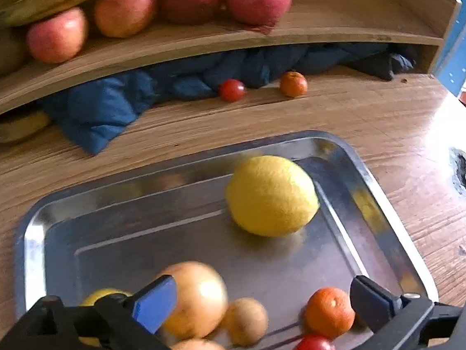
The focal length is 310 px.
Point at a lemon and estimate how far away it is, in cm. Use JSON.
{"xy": [271, 195], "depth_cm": 20.0}
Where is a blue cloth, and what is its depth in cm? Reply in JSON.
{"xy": [92, 111], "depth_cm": 24.9}
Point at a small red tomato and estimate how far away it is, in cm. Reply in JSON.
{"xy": [231, 91], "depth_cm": 29.9}
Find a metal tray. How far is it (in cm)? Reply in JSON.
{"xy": [115, 231], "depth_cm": 21.8}
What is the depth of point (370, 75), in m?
0.366
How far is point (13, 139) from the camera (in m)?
0.248
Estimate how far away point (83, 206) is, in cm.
22.1
